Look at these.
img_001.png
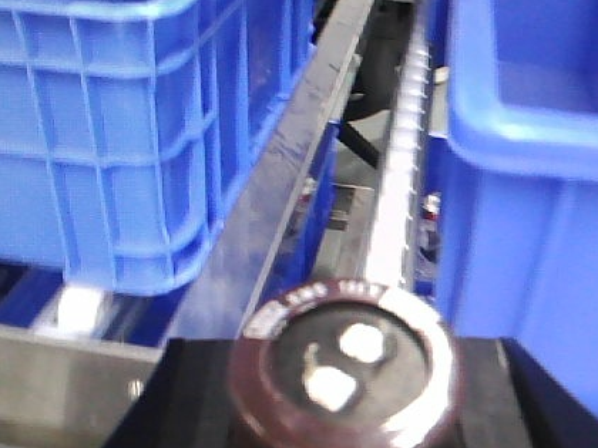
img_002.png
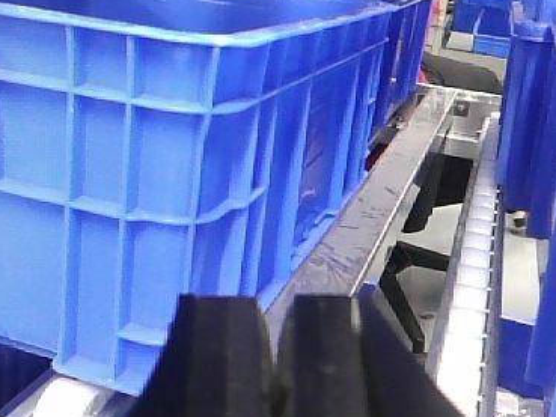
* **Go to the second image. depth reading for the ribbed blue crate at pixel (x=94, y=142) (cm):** 30
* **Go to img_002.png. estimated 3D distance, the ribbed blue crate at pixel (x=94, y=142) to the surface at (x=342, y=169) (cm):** 29
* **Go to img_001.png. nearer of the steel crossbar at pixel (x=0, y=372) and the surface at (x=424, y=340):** surface at (x=424, y=340)
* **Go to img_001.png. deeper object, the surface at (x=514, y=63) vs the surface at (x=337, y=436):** surface at (x=514, y=63)
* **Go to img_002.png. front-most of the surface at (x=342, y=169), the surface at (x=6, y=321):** surface at (x=6, y=321)
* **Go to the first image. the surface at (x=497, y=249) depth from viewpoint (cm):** 27
